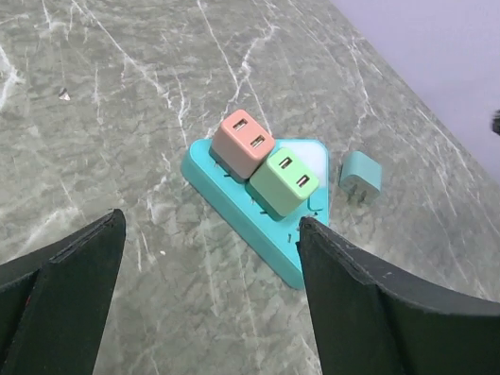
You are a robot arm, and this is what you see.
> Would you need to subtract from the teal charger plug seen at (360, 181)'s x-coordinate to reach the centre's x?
yes
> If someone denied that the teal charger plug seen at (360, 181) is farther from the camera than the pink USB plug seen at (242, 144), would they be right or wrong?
wrong
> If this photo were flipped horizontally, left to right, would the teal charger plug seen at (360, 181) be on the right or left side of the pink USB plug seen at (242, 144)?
left
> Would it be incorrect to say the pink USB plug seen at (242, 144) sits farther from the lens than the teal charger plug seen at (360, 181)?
yes
